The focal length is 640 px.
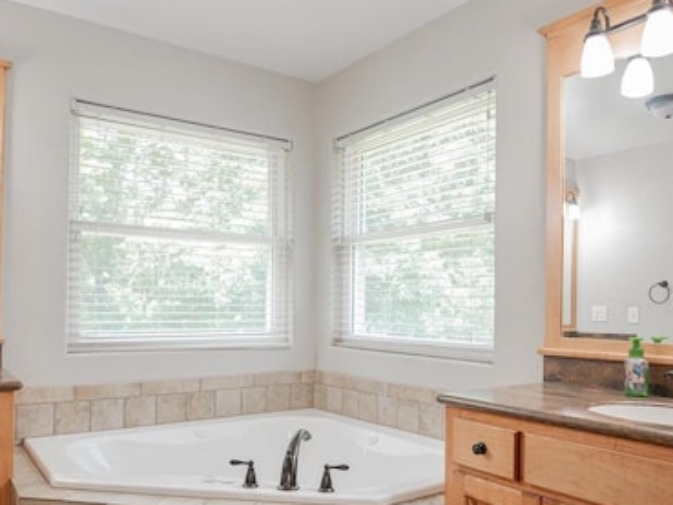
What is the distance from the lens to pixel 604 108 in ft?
7.80

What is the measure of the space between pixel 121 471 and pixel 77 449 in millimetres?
206

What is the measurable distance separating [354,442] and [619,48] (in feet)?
6.59

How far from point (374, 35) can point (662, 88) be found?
4.87ft

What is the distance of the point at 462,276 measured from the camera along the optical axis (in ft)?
9.58

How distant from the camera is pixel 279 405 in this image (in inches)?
140

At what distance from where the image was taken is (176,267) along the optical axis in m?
3.37

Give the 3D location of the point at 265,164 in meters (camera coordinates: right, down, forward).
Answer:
(-0.40, -0.49, 3.69)

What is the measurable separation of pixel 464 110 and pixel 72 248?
193 cm

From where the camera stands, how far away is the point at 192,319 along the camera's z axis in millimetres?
3395

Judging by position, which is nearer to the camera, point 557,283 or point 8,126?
point 557,283

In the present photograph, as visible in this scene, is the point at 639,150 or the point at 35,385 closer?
the point at 639,150

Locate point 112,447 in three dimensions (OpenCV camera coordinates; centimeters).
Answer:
(-100, 87, 284)

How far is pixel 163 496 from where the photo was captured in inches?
83.2

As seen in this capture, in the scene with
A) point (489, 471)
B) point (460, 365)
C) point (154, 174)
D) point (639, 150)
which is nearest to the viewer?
point (489, 471)

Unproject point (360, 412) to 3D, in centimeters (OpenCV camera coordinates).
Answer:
(13, 84, 332)

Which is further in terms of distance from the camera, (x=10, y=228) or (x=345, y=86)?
(x=345, y=86)

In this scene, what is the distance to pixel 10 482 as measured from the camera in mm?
2354

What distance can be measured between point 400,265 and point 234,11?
142 centimetres

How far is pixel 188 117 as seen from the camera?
3.41 meters

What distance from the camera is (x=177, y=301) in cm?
336

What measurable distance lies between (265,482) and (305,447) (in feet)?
0.82

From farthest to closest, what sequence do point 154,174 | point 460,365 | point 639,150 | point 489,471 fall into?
1. point 154,174
2. point 460,365
3. point 639,150
4. point 489,471
